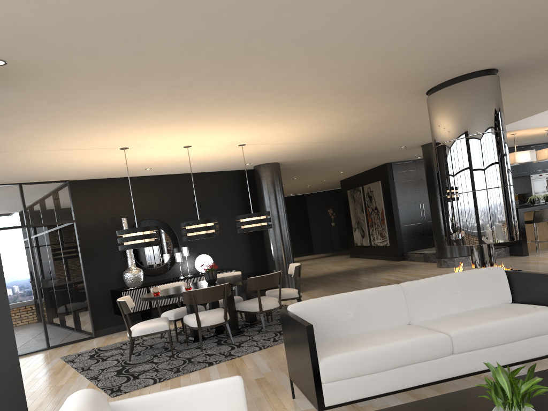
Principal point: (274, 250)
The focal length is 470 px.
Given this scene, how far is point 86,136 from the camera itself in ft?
17.4

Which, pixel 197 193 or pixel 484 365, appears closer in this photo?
pixel 484 365

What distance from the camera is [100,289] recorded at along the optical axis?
8249mm

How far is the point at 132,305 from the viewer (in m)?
6.41

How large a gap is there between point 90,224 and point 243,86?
4.95 meters

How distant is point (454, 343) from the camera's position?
3273mm

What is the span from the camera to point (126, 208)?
28.1 ft

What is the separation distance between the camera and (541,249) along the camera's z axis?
11.0 meters

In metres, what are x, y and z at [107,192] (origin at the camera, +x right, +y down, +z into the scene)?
(-2.95, -1.04, 8.40)

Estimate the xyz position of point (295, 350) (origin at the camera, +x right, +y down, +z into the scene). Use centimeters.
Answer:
(16, 74, 349)

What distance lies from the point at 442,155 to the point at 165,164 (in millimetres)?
4512

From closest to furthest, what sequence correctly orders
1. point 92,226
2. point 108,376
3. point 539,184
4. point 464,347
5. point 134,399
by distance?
1. point 134,399
2. point 464,347
3. point 108,376
4. point 92,226
5. point 539,184

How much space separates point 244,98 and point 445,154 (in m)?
2.38

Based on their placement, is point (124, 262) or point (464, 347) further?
point (124, 262)

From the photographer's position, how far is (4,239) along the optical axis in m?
7.45

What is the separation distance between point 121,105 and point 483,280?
3572 millimetres

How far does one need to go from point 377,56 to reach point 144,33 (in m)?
2.05

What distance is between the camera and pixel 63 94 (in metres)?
3.84

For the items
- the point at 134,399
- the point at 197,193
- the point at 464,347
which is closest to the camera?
the point at 134,399

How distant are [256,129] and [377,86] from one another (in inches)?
71.5

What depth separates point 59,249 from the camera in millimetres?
7901

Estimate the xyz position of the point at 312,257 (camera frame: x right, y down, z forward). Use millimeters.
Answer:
(1619, 266, 19713)
